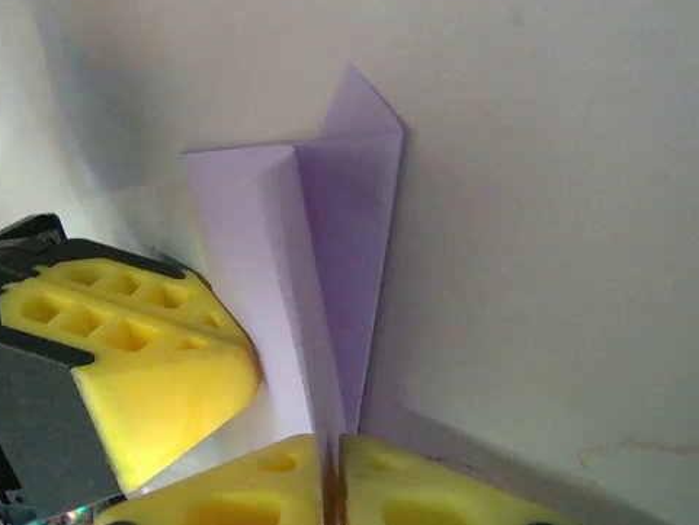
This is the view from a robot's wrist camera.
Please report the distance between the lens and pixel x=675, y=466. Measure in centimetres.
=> 7.1 cm.
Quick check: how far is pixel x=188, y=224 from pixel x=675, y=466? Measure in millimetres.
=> My estimate is 129 mm.
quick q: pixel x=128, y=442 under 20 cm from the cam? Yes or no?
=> yes
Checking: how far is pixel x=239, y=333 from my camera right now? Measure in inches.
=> Estimated at 5.7 in.
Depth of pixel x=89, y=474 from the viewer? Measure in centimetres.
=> About 13.1 cm.
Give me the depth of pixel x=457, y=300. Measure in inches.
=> Close to 3.6 in.
